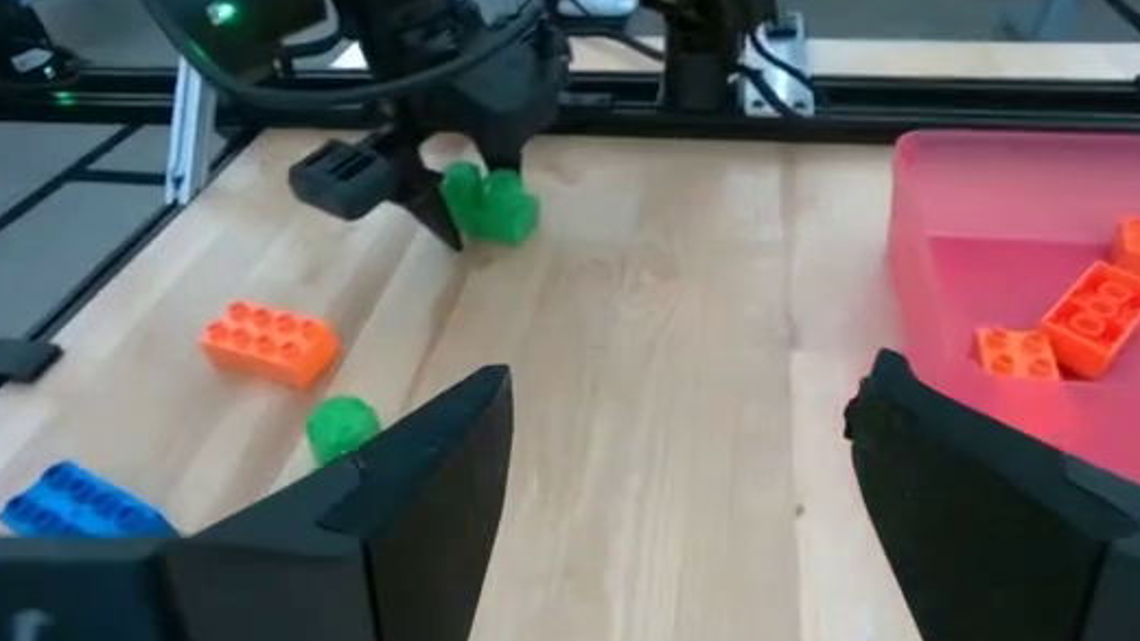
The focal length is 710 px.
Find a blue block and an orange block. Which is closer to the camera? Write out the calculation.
Blue block: pixel (71, 506), depth ≈ 28.9 cm
Orange block: pixel (265, 342), depth ≈ 35.8 cm
Compare the depths: 28.9 < 35.8
Closer to the camera: blue block
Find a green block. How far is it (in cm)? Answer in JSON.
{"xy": [344, 421], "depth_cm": 29.5}
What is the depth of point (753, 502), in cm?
29.3
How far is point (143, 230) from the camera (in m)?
0.47
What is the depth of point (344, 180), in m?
0.35
